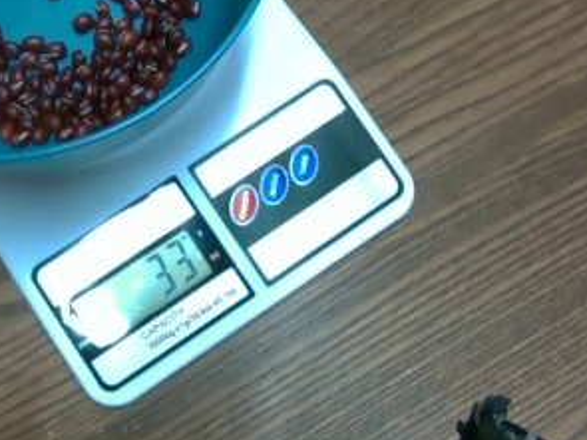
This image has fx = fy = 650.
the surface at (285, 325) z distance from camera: 26.5 centimeters.
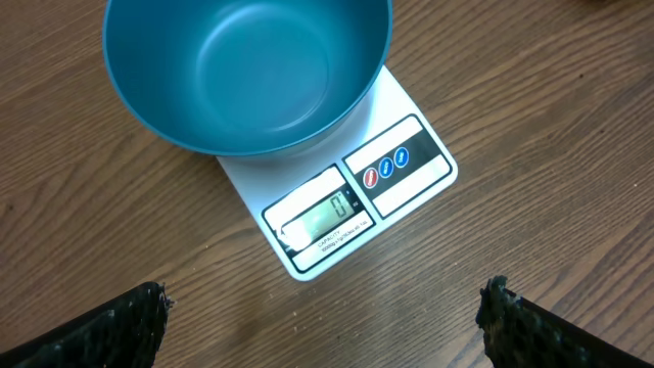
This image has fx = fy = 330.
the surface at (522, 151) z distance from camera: 27.1 centimeters.
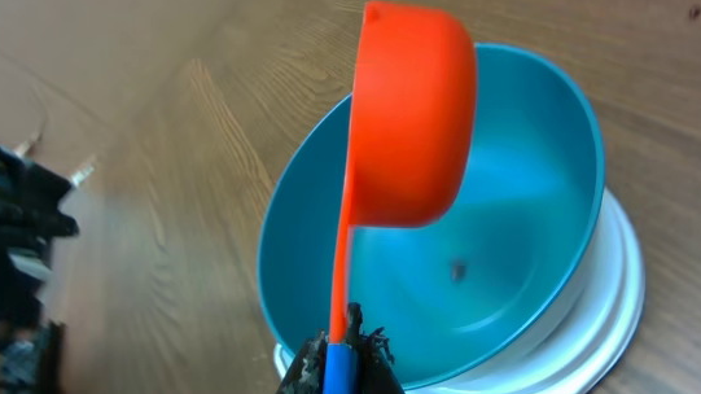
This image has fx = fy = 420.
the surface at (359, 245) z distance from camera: 26.0 centimeters.
